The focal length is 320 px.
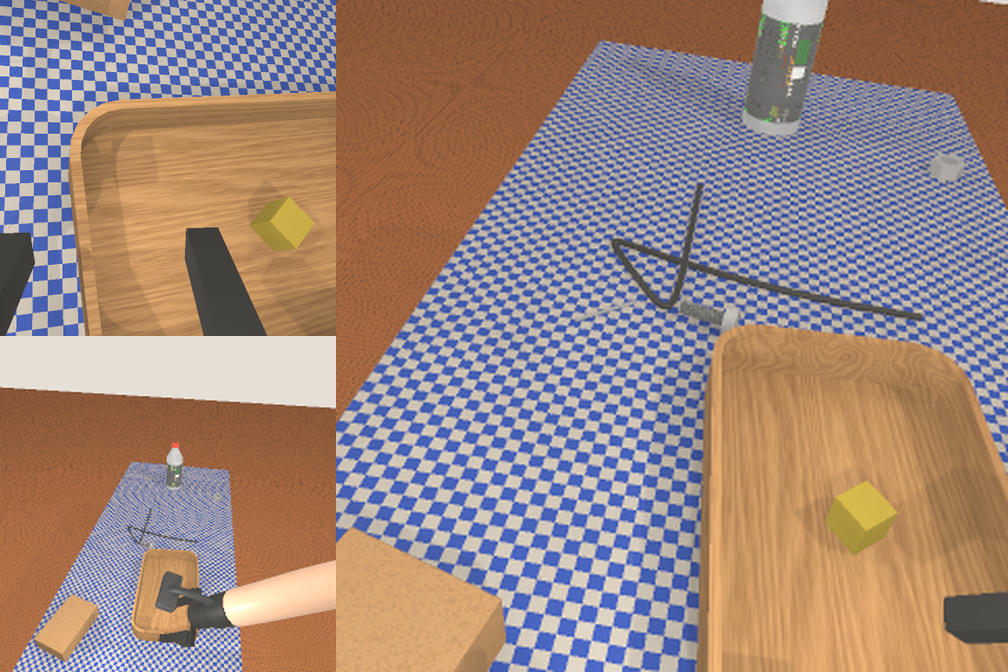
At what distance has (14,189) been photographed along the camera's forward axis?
19.9 centimetres

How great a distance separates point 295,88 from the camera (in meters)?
0.301

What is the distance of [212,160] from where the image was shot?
0.814 feet

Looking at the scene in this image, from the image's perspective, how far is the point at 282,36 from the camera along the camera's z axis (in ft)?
1.033

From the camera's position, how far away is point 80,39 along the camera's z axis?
9.65 inches

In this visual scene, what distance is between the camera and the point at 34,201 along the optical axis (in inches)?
7.92

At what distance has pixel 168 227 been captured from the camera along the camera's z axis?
22.2 centimetres

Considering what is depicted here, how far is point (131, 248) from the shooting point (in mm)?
210

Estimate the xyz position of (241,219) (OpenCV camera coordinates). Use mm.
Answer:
(53, 38, 242)

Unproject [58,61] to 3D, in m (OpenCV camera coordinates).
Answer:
(-0.084, -0.082, 0.234)

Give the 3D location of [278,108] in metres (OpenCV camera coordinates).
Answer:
(0.083, -0.046, 0.249)

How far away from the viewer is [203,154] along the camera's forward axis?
0.811 ft
